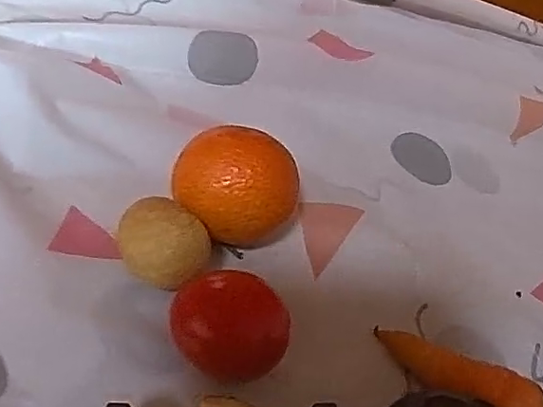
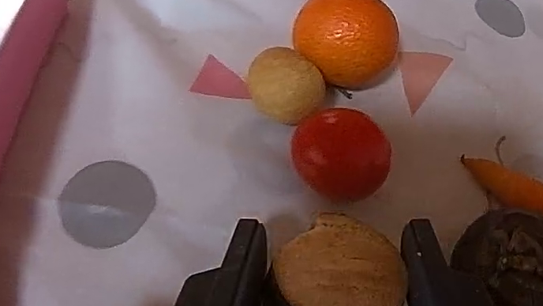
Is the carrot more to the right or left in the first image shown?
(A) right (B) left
A
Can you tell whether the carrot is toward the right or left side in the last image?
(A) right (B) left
A
